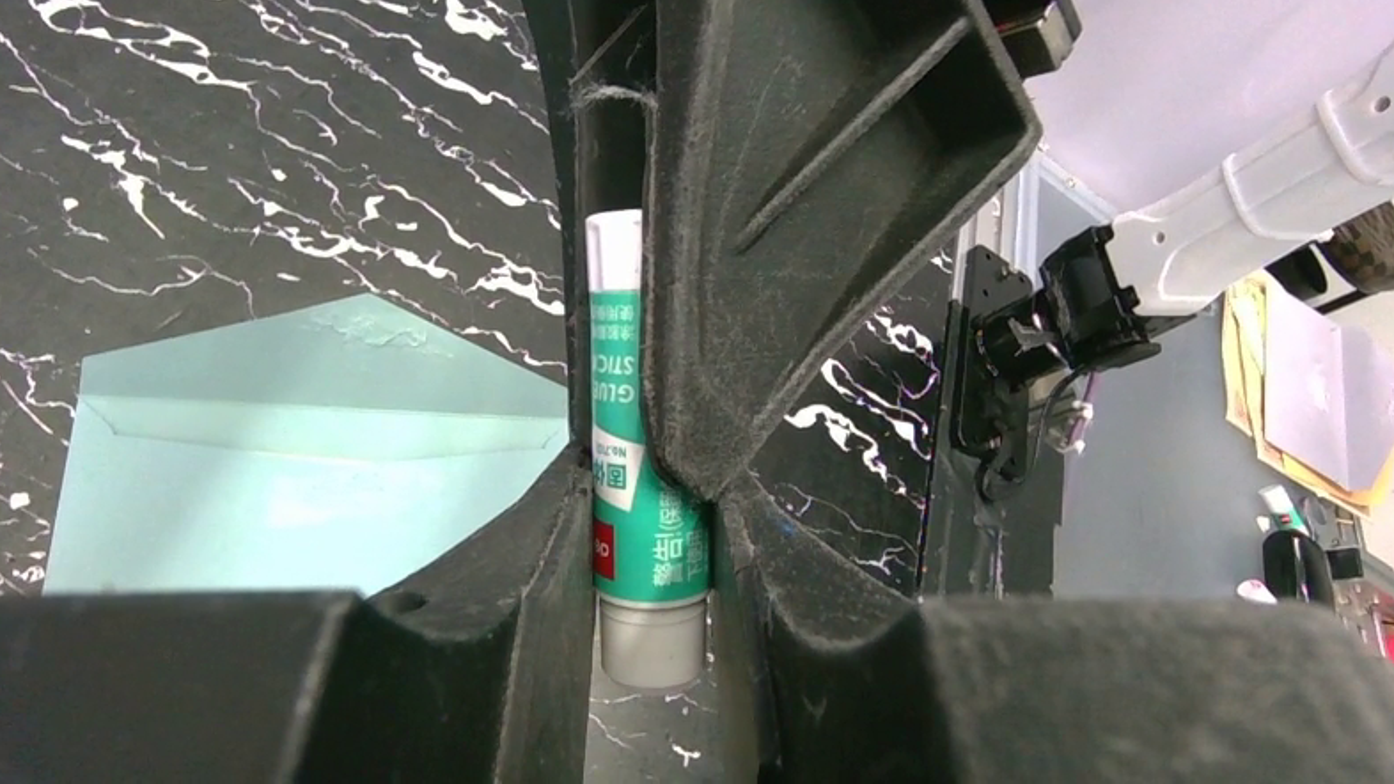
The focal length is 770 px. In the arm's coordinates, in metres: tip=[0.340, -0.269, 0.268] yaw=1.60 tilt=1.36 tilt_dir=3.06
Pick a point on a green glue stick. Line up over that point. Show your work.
Green glue stick: at (650, 518)
Spot straight below the gripper: (653, 456)
Gap right in the picture ≈ -0.014 m
Gap up in the picture ≈ -0.019 m
Picture right, in the arm's axes = (cos(yaw), sin(yaw)) = (cos(1.60), sin(1.60)) = (-0.029, 1.000)
Picture up, in the arm's axes = (-sin(yaw), cos(yaw)) = (-1.000, -0.029)
Move = gap right × picture right + gap up × picture up = -0.014 × (-0.029, 1.000) + (-0.019) × (-1.000, -0.029) = (0.019, -0.013) m
Target = tip + move = (0.340, -0.269) + (0.019, -0.013) = (0.359, -0.282) m
Distance to move = √(0.019² + (-0.013)²) = 0.023 m
Lined up before moving (within 0.02 m)? 0.023 ≥ 0.02, so no
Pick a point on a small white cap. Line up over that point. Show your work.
Small white cap: at (650, 637)
Spot straight below the gripper: (653, 456)
Gap right in the picture ≈ -0.009 m
Gap up in the picture ≈ -0.035 m
Picture right, in the arm's axes = (cos(yaw), sin(yaw)) = (cos(1.60), sin(1.60)) = (-0.029, 1.000)
Picture up, in the arm's axes = (-sin(yaw), cos(yaw)) = (-1.000, -0.029)
Move = gap right × picture right + gap up × picture up = -0.009 × (-0.029, 1.000) + (-0.035) × (-1.000, -0.029) = (0.035, -0.008) m
Target = tip + move = (0.340, -0.269) + (0.035, -0.008) = (0.375, -0.277) m
Distance to move = √(0.035² + (-0.008)²) = 0.036 m
Lined up before moving (within 0.02 m)? 0.036 ≥ 0.02, so no
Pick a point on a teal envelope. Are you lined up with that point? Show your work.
Teal envelope: at (305, 442)
Spot straight below the gripper: (653, 456)
Gap right in the picture ≈ -0.057 m
Gap up in the picture ≈ 0.074 m
Picture right, in the arm's axes = (cos(yaw), sin(yaw)) = (cos(1.60), sin(1.60)) = (-0.029, 1.000)
Picture up, in the arm's axes = (-sin(yaw), cos(yaw)) = (-1.000, -0.029)
Move = gap right × picture right + gap up × picture up = -0.057 × (-0.029, 1.000) + 0.074 × (-1.000, -0.029) = (-0.072, -0.059) m
Target = tip + move = (0.340, -0.269) + (-0.072, -0.059) = (0.268, -0.328) m
Distance to move = √((-0.072)² + (-0.059)²) = 0.093 m
Lined up (within 0.02 m)? 0.093 ≥ 0.02, so no
